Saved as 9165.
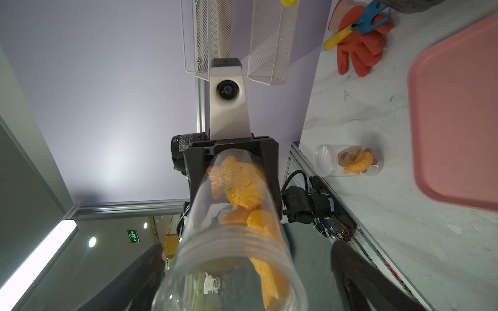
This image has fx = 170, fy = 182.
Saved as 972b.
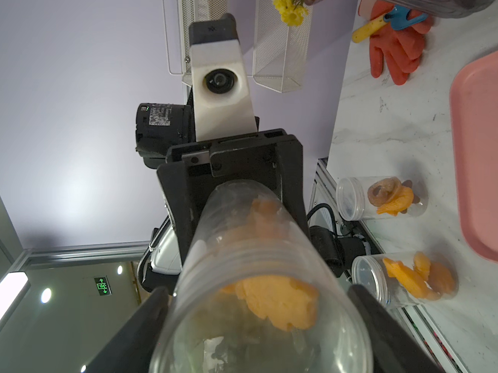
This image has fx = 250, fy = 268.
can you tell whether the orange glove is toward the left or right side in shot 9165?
right
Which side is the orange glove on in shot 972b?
right
